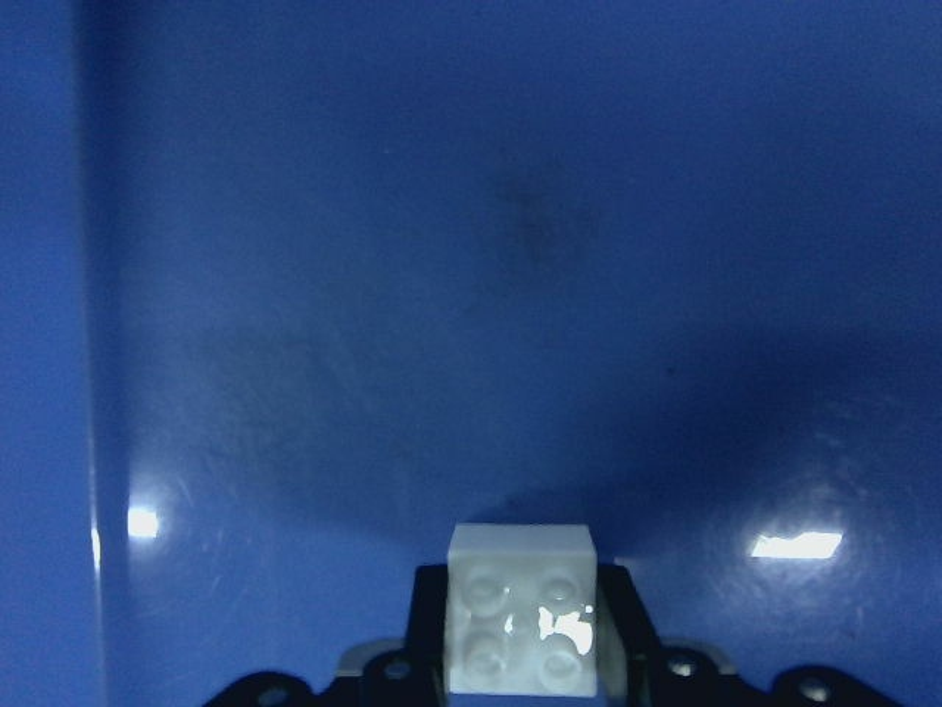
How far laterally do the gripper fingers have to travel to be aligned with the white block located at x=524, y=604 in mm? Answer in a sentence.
For the fingers to line up with the white block located at x=524, y=604, the hand should shift 2mm left.
